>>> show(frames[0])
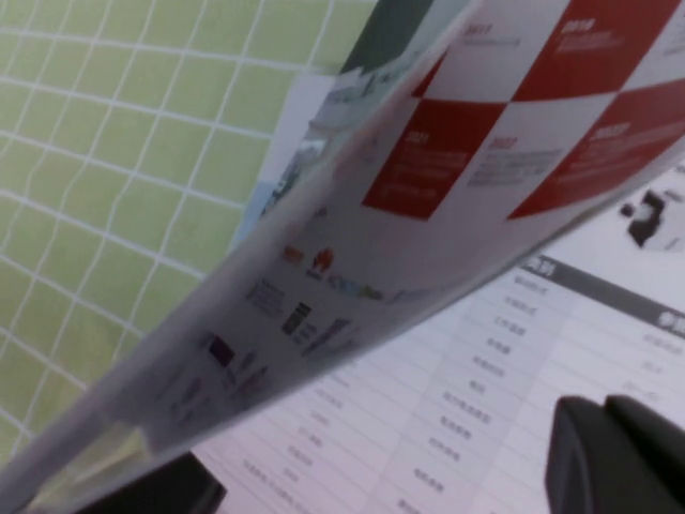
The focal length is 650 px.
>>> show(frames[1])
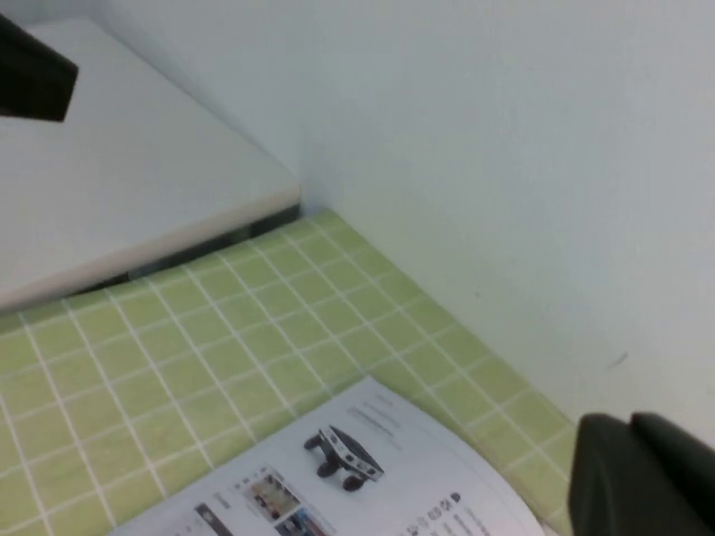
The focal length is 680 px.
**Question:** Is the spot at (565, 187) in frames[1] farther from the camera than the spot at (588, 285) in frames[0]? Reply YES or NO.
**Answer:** YES

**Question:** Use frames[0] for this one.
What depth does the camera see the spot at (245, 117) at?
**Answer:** Roughly 33.4 centimetres

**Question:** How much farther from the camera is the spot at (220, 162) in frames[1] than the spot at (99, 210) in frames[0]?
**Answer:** 44.8 centimetres

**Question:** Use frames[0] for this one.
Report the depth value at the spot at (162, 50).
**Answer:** Roughly 37.2 centimetres

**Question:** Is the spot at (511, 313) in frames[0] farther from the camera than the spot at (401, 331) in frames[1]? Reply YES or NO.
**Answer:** NO

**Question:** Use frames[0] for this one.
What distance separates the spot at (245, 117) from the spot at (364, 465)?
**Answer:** Roughly 18.4 centimetres

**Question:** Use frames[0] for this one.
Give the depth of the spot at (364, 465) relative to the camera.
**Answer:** Roughly 25.0 centimetres

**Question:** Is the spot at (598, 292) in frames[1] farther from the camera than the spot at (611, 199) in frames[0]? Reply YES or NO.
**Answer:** YES

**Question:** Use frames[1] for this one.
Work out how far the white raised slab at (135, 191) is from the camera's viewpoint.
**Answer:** Roughly 76.4 centimetres

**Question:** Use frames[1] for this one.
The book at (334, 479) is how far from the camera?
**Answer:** Roughly 49.7 centimetres

